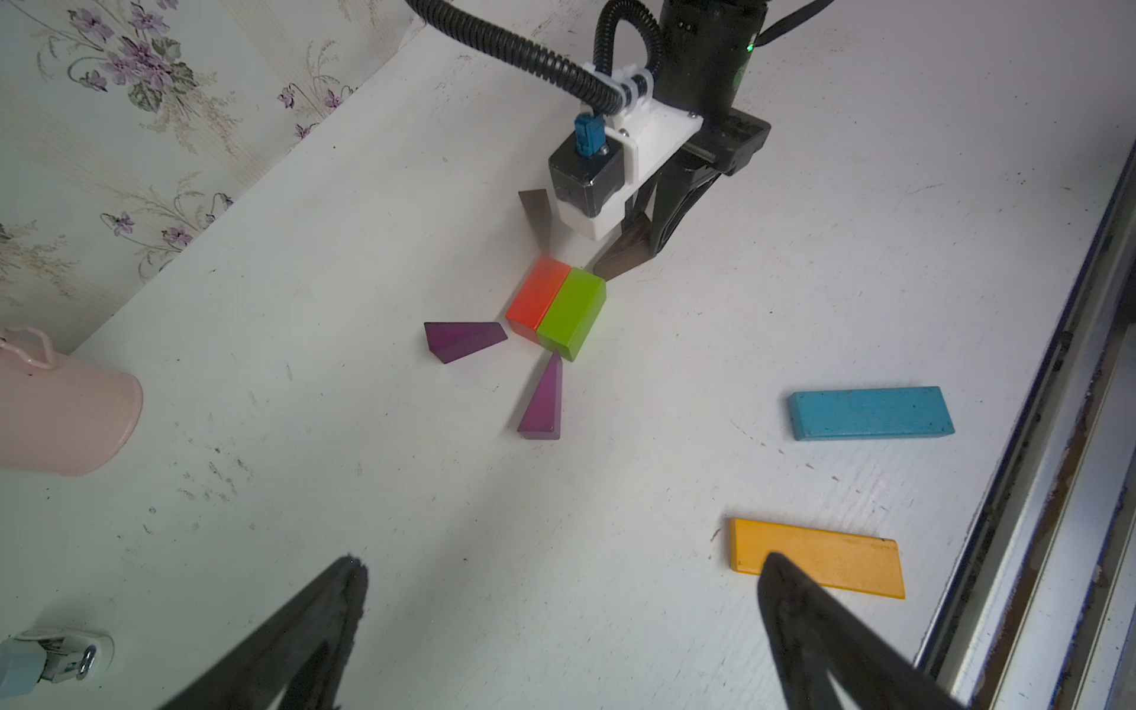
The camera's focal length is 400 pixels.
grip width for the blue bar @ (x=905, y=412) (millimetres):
30
